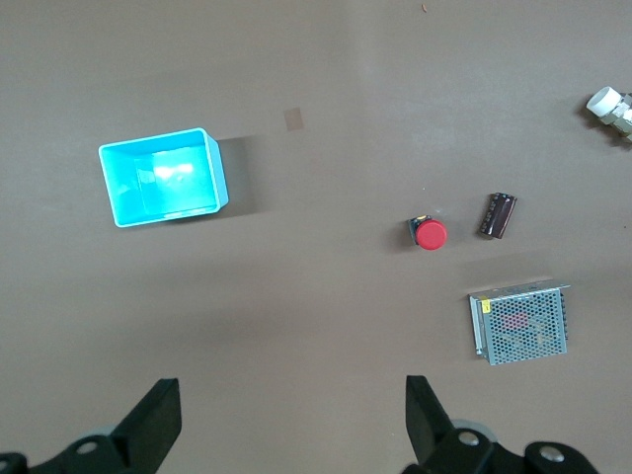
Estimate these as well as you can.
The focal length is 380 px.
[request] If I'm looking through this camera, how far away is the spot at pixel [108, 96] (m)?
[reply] 0.548 meters
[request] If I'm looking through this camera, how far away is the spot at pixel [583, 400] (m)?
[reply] 0.586 meters
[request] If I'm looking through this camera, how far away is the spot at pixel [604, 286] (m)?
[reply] 0.560 meters
